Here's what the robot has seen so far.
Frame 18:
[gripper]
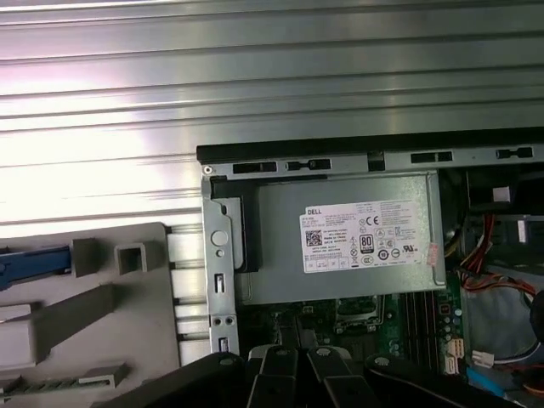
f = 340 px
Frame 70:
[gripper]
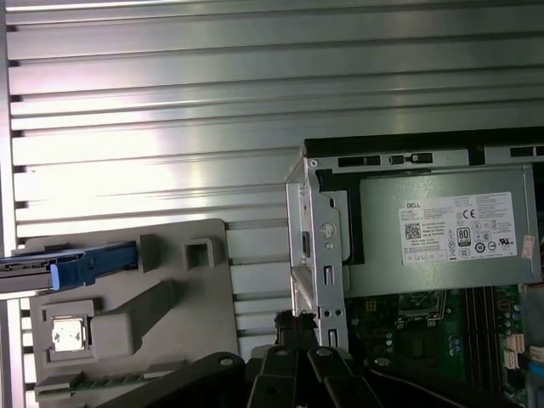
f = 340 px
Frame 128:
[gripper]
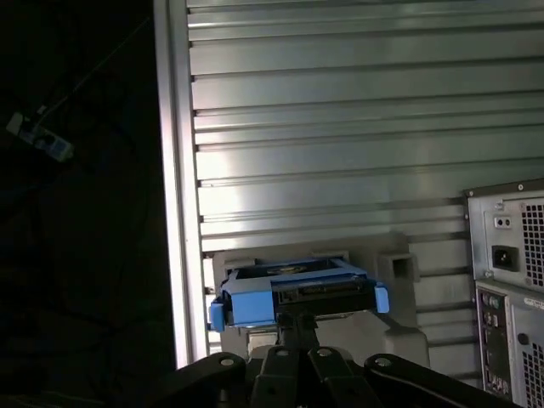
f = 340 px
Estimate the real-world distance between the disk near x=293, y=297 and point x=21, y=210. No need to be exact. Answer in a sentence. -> The distance is about 126 cm.
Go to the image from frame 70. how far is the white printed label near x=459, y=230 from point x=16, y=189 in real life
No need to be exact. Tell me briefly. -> Around 43 cm, point to point.
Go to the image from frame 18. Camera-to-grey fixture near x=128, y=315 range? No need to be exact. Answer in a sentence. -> I'd estimate 36 cm.
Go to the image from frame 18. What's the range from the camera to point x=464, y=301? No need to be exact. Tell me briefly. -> Maybe 37 cm.
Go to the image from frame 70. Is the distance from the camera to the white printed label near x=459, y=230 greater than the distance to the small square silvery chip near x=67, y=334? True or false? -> False.
